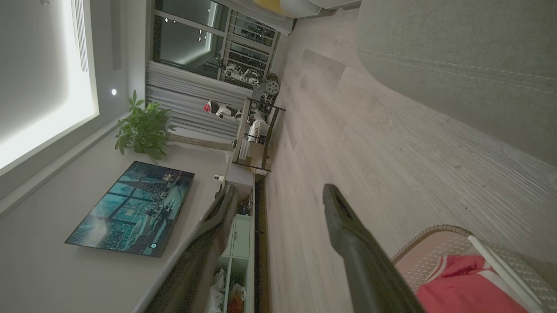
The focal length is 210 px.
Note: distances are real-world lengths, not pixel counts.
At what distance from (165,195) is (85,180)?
921 millimetres

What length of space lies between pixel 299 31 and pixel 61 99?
9.777ft

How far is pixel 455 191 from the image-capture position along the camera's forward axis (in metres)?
0.495

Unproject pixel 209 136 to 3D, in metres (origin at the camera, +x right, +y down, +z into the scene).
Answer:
(-1.146, -0.347, 3.660)

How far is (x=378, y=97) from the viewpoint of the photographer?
85.2cm

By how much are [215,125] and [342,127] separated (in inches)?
120.84

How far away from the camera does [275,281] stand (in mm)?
1594

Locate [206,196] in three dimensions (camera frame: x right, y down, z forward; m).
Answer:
(-0.825, 0.457, 2.525)

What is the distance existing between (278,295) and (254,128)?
2.229 m

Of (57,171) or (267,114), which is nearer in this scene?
(57,171)

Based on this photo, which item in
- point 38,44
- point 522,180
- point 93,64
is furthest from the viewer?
point 93,64

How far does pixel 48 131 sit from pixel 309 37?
3111 millimetres

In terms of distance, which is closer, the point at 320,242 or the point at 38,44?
the point at 320,242

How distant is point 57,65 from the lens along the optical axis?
236.8 cm

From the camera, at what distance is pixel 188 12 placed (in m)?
3.374

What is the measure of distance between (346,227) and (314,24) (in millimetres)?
2341

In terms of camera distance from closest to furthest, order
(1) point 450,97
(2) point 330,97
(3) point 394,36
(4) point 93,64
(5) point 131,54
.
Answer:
(1) point 450,97
(3) point 394,36
(2) point 330,97
(4) point 93,64
(5) point 131,54

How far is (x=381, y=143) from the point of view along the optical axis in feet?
2.570

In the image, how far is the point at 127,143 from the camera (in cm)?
276.2

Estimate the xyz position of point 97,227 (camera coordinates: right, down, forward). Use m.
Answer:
(-1.517, 0.588, 1.810)

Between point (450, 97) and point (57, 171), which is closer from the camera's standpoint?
point (450, 97)

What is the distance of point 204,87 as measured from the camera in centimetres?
362.6

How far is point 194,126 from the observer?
3.761m
